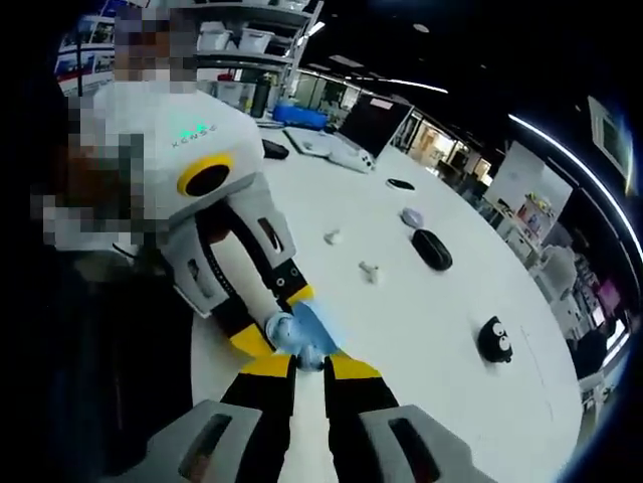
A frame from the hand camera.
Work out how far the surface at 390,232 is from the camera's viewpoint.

35.2 cm

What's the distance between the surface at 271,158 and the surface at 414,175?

67.7 cm

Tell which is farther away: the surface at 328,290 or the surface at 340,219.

The surface at 340,219

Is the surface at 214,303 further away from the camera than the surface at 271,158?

No

